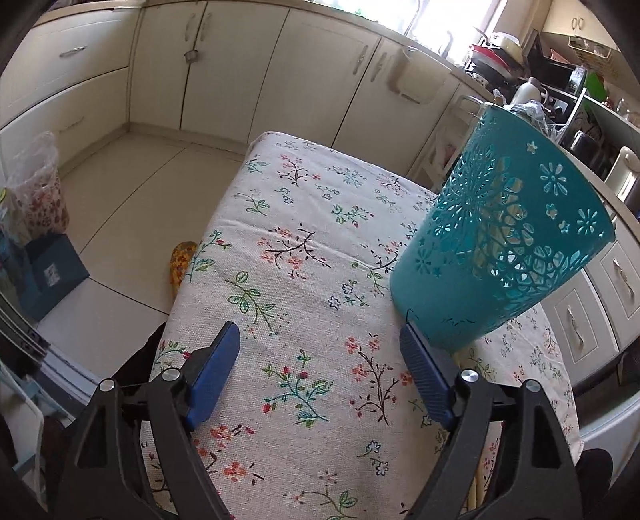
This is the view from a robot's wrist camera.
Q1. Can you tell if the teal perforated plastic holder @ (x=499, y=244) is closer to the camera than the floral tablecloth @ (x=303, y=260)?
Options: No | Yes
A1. Yes

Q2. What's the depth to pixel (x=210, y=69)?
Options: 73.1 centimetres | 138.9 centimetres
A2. 73.1 centimetres

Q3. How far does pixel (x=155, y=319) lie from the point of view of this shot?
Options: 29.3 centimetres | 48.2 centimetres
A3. 48.2 centimetres

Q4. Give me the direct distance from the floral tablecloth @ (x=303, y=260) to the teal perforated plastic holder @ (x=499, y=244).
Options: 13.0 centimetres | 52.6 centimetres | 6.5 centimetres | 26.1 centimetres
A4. 13.0 centimetres

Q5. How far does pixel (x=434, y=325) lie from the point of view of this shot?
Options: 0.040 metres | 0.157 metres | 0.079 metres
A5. 0.157 metres

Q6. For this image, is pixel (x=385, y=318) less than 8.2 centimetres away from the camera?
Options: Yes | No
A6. No

